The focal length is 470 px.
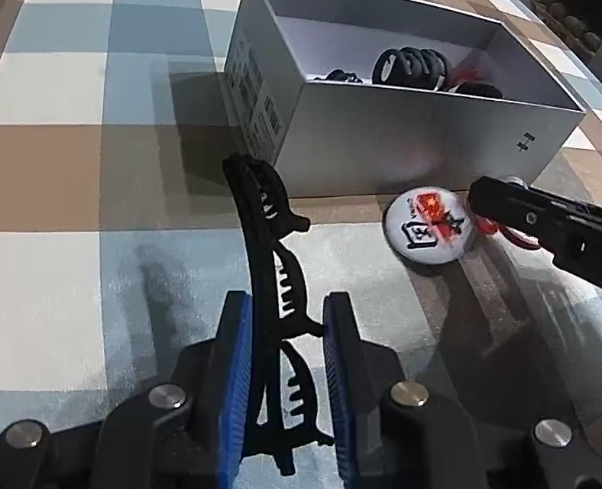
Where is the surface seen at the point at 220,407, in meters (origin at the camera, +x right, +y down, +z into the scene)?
(-0.014, 0.029, 0.079)

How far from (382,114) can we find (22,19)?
0.228 meters

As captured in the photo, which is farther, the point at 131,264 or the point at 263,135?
the point at 263,135

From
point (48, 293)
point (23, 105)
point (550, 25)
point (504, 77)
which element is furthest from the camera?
point (550, 25)

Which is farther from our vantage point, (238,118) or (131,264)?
(238,118)

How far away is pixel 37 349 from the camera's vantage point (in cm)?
13.6

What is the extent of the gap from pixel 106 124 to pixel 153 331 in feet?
0.346

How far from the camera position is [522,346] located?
0.198 meters

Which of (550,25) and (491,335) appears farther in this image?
(550,25)

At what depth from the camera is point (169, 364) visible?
0.150 m

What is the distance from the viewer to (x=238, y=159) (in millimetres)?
137

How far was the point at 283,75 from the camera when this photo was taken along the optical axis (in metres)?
0.170

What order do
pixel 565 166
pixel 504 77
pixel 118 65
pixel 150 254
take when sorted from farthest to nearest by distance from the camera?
pixel 565 166, pixel 504 77, pixel 118 65, pixel 150 254

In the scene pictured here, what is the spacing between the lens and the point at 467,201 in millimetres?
226

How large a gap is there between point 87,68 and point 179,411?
0.210m

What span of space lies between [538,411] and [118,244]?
0.188 m

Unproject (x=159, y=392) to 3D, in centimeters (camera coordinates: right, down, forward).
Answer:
(-2.6, 2.8, 8.1)

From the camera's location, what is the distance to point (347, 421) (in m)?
0.080

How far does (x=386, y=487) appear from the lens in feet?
0.233

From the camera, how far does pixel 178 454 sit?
7.1 centimetres

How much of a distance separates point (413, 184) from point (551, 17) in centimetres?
168.8

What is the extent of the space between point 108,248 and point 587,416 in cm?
22.4

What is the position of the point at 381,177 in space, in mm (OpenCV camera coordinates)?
(38, -31, 216)
